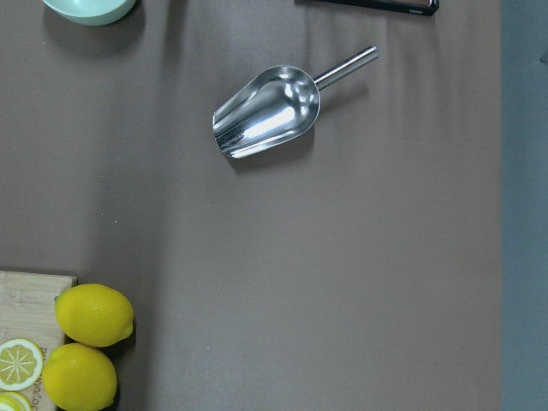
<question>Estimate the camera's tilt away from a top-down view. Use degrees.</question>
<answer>9 degrees</answer>
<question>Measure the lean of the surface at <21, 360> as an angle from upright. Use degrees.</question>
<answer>87 degrees</answer>
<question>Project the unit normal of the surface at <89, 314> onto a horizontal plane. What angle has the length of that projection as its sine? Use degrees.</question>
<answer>7 degrees</answer>
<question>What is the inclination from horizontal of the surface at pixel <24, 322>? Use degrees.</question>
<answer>2 degrees</answer>
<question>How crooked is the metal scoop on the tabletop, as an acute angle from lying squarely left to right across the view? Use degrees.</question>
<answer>26 degrees</answer>
